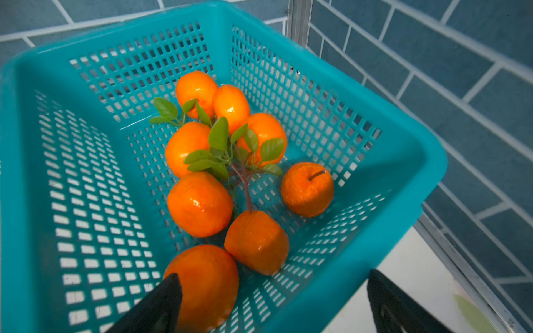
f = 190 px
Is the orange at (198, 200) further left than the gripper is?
Yes
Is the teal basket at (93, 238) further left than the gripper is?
Yes
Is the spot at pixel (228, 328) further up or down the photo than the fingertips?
Down
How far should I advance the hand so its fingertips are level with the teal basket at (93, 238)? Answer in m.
0.044
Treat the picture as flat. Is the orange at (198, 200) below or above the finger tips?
Above
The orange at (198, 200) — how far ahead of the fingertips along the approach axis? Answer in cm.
7.5
